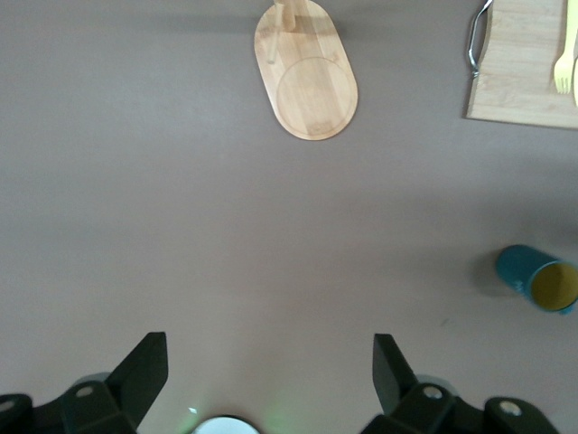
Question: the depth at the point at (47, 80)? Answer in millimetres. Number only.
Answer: 584

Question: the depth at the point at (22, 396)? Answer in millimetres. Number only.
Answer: 102

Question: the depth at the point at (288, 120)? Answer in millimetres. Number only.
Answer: 570

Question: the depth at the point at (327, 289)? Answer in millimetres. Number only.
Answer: 636

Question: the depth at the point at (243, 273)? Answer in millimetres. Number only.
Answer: 637

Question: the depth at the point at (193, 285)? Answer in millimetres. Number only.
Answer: 646

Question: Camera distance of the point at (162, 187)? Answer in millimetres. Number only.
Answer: 612

